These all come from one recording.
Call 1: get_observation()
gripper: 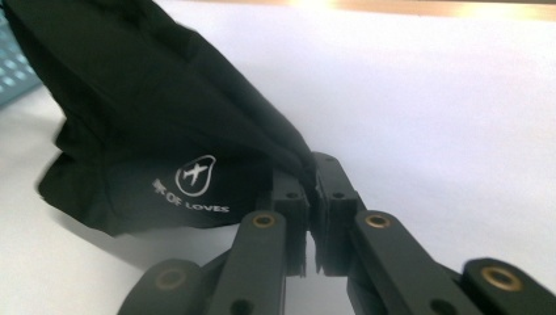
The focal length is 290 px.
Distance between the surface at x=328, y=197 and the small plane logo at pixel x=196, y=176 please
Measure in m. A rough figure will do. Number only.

0.08

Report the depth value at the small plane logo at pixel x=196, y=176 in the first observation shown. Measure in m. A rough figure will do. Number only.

0.14

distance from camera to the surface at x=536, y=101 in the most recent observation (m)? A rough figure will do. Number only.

0.23

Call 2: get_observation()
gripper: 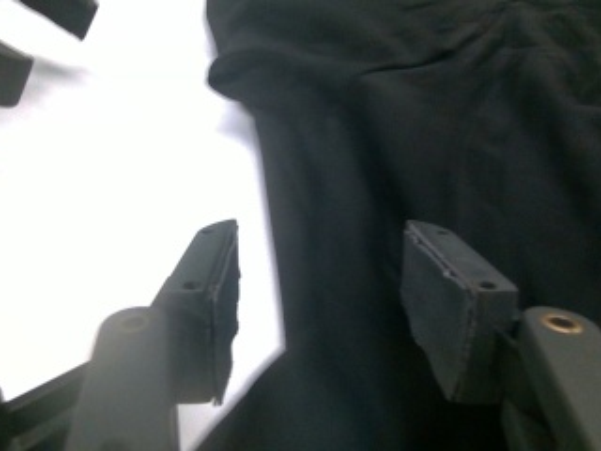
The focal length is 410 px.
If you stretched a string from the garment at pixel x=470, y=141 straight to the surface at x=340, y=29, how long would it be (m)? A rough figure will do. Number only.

0.08

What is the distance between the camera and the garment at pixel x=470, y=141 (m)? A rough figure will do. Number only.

0.17

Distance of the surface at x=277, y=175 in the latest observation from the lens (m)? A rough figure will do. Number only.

0.17

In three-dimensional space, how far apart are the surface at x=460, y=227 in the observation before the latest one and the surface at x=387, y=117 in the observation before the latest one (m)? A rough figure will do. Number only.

0.11

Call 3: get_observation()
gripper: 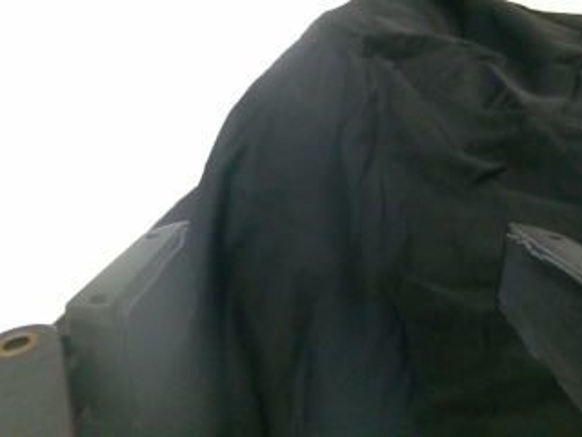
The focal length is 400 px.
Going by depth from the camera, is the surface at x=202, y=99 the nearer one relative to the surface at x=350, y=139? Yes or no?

No.

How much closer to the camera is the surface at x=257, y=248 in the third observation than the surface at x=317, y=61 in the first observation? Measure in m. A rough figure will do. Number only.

0.16

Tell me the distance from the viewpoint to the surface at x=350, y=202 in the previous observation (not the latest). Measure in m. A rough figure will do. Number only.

0.15

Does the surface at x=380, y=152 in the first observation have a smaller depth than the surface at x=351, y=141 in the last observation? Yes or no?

No.

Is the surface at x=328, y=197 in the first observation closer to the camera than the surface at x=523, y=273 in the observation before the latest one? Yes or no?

Yes.

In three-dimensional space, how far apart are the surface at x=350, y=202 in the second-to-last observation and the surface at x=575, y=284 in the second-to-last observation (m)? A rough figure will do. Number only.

0.07

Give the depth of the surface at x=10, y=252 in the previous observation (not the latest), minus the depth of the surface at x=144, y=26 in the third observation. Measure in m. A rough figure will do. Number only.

-0.11

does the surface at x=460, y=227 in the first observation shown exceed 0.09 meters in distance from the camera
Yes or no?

Yes.

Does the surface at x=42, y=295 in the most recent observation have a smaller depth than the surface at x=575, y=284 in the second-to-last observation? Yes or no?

No.

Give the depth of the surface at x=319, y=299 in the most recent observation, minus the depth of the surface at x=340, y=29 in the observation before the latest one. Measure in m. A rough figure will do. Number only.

-0.04

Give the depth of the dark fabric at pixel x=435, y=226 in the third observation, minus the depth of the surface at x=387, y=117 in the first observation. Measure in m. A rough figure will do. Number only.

-0.08

